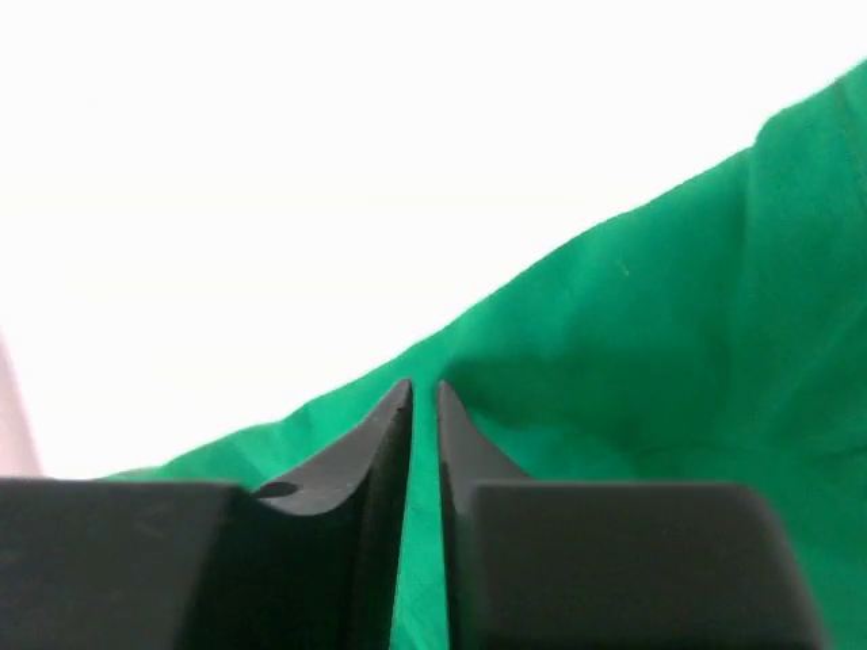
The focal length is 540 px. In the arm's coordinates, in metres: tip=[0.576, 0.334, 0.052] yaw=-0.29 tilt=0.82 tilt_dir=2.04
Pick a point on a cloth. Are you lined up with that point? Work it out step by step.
Cloth: pixel (684, 341)
Going straight down, the gripper lands at: (484, 358)
Offset right in the picture ≈ 0.062 m
Offset up in the picture ≈ 0.023 m
Picture right, in the arm's axes = (cos(yaw), sin(yaw)) = (cos(-0.29), sin(-0.29)) = (0.958, -0.286)
Picture up, in the arm's axes = (-sin(yaw), cos(yaw)) = (0.286, 0.958)
Move = offset right · picture right + offset up · picture up = 0.062 · (0.958, -0.286) + 0.023 · (0.286, 0.958) = (0.066, 0.004) m
Goal = tip + move = (0.576, 0.334) + (0.066, 0.004) = (0.642, 0.338) m
Length of the move = √(0.066² + 0.004²) = 0.066 m
Lined up (within 0.02 m)? 0.066 ≥ 0.02, so no
